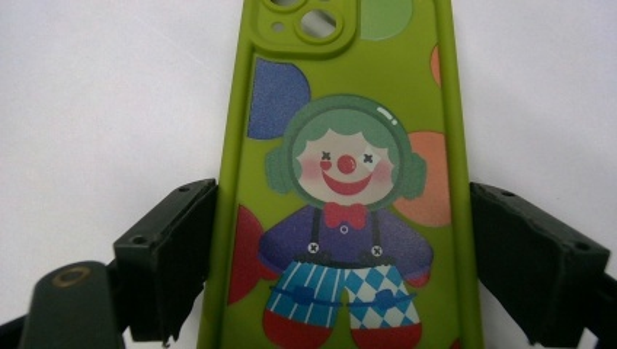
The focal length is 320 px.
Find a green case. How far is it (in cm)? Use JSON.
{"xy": [344, 265], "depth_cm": 7.8}
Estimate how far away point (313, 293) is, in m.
0.077
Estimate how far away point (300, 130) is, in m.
0.089
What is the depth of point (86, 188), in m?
0.102
